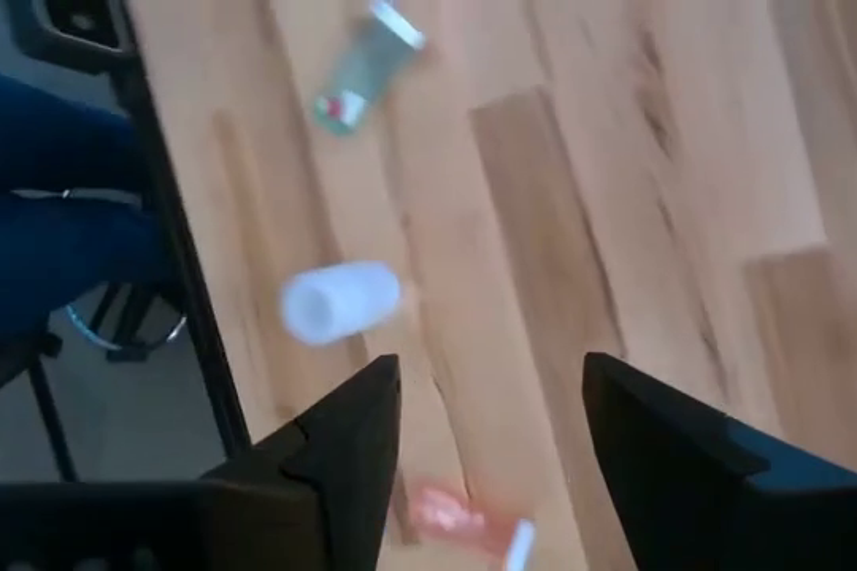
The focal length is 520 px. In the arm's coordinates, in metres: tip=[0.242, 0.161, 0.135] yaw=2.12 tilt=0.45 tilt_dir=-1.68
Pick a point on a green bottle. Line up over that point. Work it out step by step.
Green bottle: pixel (357, 64)
Spot straight below the gripper: (582, 299)
Offset right in the image: about -0.107 m
Offset up in the image: about 0.114 m
Image right, in the arm's axes = (cos(yaw), sin(yaw)) = (cos(2.12), sin(2.12)) = (-0.522, 0.853)
Image up, in the arm's axes = (-sin(yaw), cos(yaw)) = (-0.853, -0.522)
Move = offset right * image right + offset up * image up = -0.107 * (-0.522, 0.853) + 0.114 * (-0.853, -0.522) = (-0.041, -0.151) m
New position = tip + move = (0.242, 0.161) + (-0.041, -0.151) = (0.201, 0.010) m
Length of the move = sqrt((-0.041)^2 + (-0.151)^2) = 0.156 m
Lined up before the move (within 0.02 m)? 0.156 >= 0.02, so no
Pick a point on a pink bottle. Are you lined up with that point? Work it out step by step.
Pink bottle: pixel (465, 521)
Spot straight below the gripper: (582, 299)
Offset right in the image: about -0.058 m
Offset up in the image: about -0.124 m
Image right, in the arm's axes = (cos(yaw), sin(yaw)) = (cos(2.12), sin(2.12)) = (-0.522, 0.853)
Image up, in the arm's axes = (-sin(yaw), cos(yaw)) = (-0.853, -0.522)
Move = offset right * image right + offset up * image up = -0.058 * (-0.522, 0.853) + (-0.124) * (-0.853, -0.522) = (0.136, 0.015) m
New position = tip + move = (0.242, 0.161) + (0.136, 0.015) = (0.378, 0.176) m
Length of the move = sqrt(0.136^2 + 0.015^2) = 0.137 m
Lined up (within 0.02 m)? 0.137 >= 0.02, so no
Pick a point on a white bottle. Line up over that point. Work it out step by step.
White bottle: pixel (337, 302)
Spot straight below the gripper: (582, 299)
Offset right in the image: about -0.091 m
Offset up in the image: about 0.003 m
Image right, in the arm's axes = (cos(yaw), sin(yaw)) = (cos(2.12), sin(2.12)) = (-0.522, 0.853)
Image up, in the arm's axes = (-sin(yaw), cos(yaw)) = (-0.853, -0.522)
Move = offset right * image right + offset up * image up = -0.091 * (-0.522, 0.853) + 0.003 * (-0.853, -0.522) = (0.045, -0.079) m
New position = tip + move = (0.242, 0.161) + (0.045, -0.079) = (0.287, 0.082) m
Length of the move = sqrt(0.045^2 + (-0.079)^2) = 0.091 m
Lined up before the move (within 0.02 m)? 0.091 >= 0.02, so no
